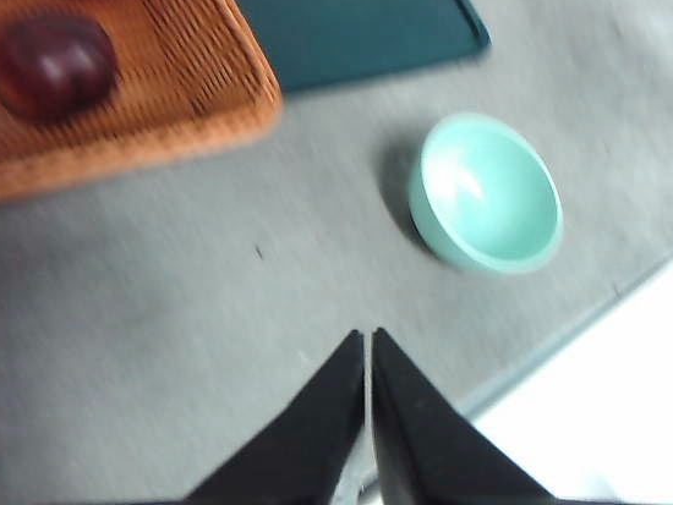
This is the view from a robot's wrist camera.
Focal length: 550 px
Are the gripper fingertips closer than 55 cm to the basket at (197, 89)?
Yes
